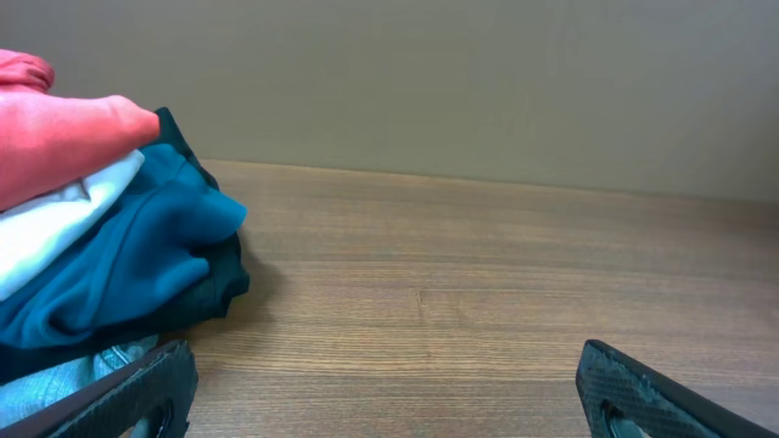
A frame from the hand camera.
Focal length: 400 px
- gripper translation to the red cloth near x=66, y=135: Left 7 inches, up 1 inch and forward 6 inches
- sideways alignment to the blue cloth near x=128, y=265: Left 6 inches
